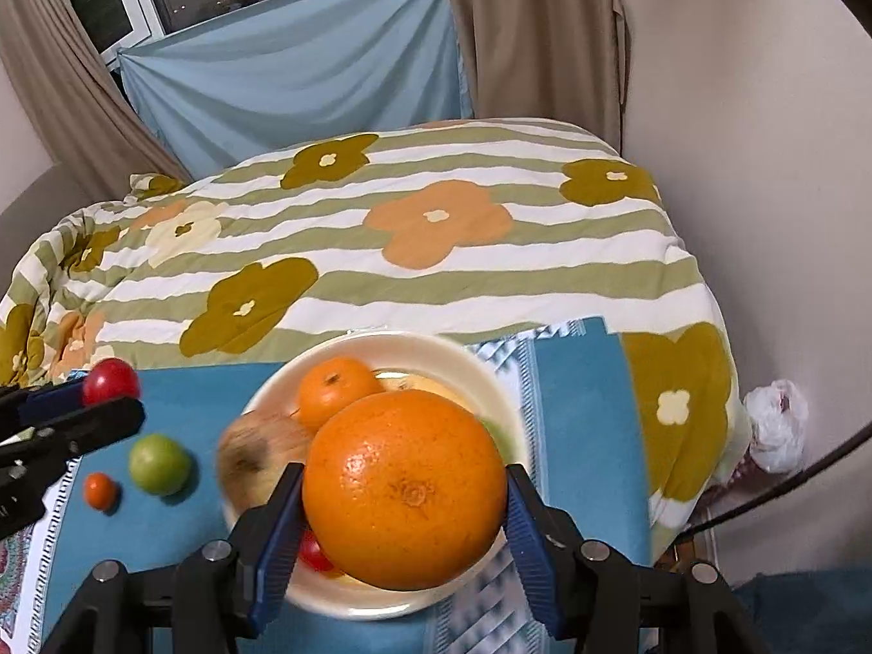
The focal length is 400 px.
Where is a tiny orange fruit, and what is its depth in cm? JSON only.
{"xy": [335, 382], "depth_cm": 24.9}
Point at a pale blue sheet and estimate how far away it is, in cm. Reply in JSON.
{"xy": [360, 50], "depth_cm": 102.1}
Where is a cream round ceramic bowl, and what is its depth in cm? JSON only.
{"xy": [410, 353], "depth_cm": 29.4}
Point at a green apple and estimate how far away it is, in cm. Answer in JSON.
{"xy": [160, 463], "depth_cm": 25.8}
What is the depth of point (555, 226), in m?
0.657
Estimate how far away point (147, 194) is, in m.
1.276
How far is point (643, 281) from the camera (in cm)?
52.7
